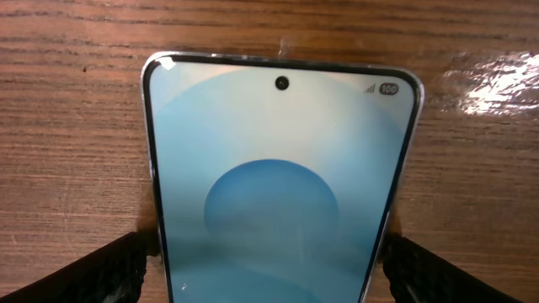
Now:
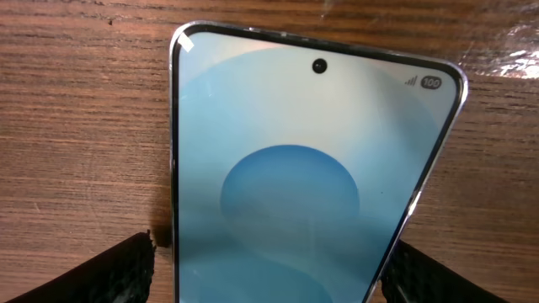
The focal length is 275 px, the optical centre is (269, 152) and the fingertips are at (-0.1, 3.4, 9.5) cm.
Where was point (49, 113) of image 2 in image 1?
[26, 151]
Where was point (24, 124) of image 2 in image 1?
[2, 162]
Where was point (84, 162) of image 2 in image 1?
[61, 195]
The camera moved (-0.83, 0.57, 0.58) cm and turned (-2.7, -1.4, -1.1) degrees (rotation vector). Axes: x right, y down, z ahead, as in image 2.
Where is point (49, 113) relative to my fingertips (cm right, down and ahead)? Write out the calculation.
Match in image 1: (26, 151)
Lens distortion: small
Without the rotation = (26, 151) rotated by (2.7, 1.4, 1.1) degrees = (38, 134)
Parallax in y = 134 - 113 = 21 px
Pixels from centre = 134 - 152 = -18 px
Depth = (focal length * move down - pixels from centre * move ahead) / parallax = (275 * 0.57 - (-18) * 0.58) / 21 = (156.75 - (-10.44)) / 21 = 167.19 / 21 = 8.0 cm
Right of the camera ≈ -6.5 cm
Down from the camera ≈ -1.2 cm
Offset = (right, down, depth) - fingertips = (-6.5, -1.2, 8.0) - (-0.1, 3.4, 9.5) = (-6.4, -4.6, -1.5) cm
Between the fingers? no
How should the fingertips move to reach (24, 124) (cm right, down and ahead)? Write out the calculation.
Match in image 1: (2, 162)
Lens distortion: small
Without the rotation = (2, 162) rotated by (2.7, 1.4, 1.1) degrees = (15, 144)
Parallax in y = 144 - 124 = 20 px
Pixels from centre = 144 - 152 = -8 px
Depth = (focal length * move down - pixels from centre * move ahead) / parallax = (275 * 0.57 - (-8) * 0.58) / 20 = (156.75 - (-4.64)) / 20 = 161.39 / 20 = 8.1 cm
Right of the camera = (x - centre x) * depth / focal length = (24 - 269) * 8.1 / 275 = -7.2 cm
Down from the camera = (y - centre y) * depth / focal length = (124 - 152) * 8.1 / 275 = -0.8 cm
Offset = (right, down, depth) - fingertips = (-7.2, -0.8, 8.1) - (-0.1, 3.4, 9.5) = (-7.1, -4.2, -1.4) cm
Between the fingers? no
